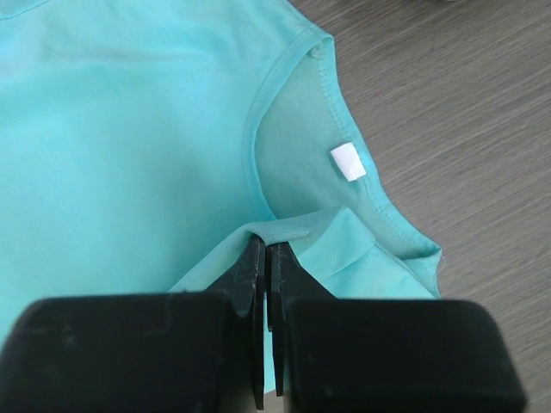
Operator: If I'm looking through this camera, how far away is the surface at (198, 176) in cm?
Robot: 24.7 cm
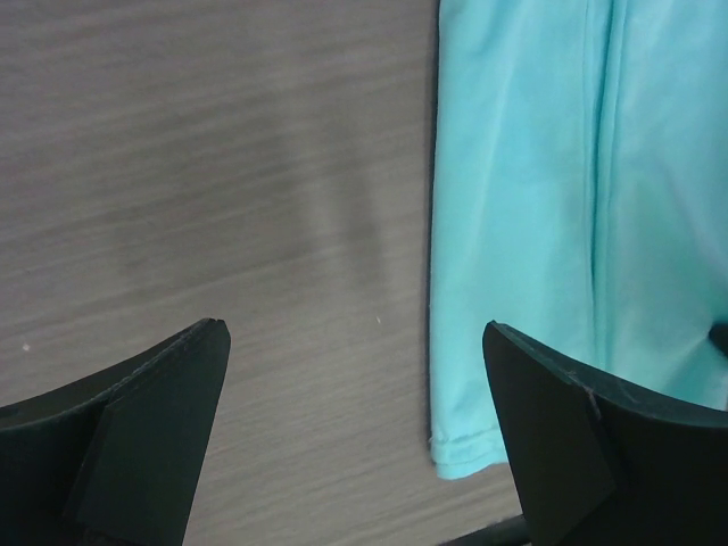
Operator: If I'm looking through this camera, how far away is the surface at (411, 390) in cm?
Robot: 29.5 cm
